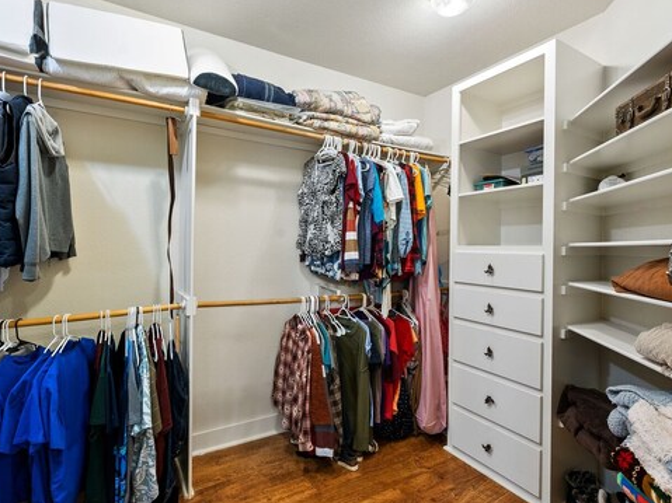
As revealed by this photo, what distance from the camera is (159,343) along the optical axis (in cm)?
142

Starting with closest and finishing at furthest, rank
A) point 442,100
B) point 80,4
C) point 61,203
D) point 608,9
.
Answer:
point 61,203 → point 80,4 → point 608,9 → point 442,100

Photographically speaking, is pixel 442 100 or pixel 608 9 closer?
pixel 608 9

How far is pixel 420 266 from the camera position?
223 cm

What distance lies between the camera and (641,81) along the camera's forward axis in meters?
1.40

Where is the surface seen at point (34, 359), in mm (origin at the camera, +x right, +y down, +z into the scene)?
(-1208, 432, 1181)

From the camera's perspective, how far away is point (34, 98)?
1.32 metres

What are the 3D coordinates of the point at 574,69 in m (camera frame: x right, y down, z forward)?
(1.08, -0.85, 1.72)

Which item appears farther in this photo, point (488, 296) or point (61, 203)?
point (488, 296)

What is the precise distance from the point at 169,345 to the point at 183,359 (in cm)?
12

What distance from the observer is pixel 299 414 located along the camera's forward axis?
1.78 meters

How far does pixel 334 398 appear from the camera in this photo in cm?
182

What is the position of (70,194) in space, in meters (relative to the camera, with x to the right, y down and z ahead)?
(-1.24, -0.27, 1.40)

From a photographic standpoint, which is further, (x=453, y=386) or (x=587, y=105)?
(x=453, y=386)

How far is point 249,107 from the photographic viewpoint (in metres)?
1.76

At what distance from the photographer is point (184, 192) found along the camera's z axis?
5.55 feet

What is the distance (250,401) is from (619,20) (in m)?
2.83

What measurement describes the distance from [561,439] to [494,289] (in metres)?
0.72

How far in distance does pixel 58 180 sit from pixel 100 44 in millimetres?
598

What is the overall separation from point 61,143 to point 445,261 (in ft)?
7.98

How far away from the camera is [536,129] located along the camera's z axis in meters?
1.82

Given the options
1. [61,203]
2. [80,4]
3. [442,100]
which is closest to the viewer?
[61,203]

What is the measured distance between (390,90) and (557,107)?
52.5 inches
